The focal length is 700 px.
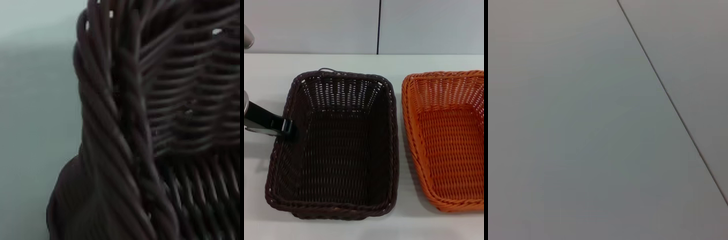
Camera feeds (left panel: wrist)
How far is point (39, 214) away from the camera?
304 millimetres

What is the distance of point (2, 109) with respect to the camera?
31.7cm

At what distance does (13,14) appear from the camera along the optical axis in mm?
338

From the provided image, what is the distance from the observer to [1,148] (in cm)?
30.9

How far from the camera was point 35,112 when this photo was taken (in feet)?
1.057
